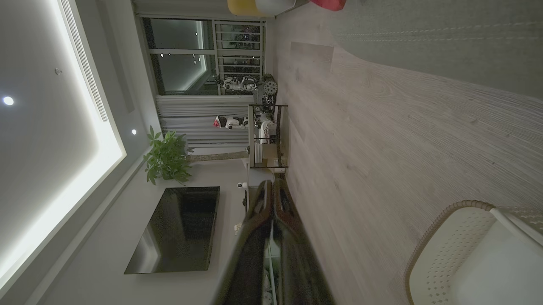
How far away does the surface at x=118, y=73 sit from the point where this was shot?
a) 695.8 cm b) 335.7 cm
b) 335.7 cm
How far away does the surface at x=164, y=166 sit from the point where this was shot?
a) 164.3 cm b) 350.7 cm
b) 350.7 cm
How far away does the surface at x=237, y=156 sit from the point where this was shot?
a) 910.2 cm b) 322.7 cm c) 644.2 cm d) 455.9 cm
b) 322.7 cm
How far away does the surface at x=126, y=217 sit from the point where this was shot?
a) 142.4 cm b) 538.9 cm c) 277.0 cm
c) 277.0 cm
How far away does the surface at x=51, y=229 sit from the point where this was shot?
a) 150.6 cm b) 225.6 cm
b) 225.6 cm
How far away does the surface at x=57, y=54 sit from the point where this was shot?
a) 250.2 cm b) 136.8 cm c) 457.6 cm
a) 250.2 cm
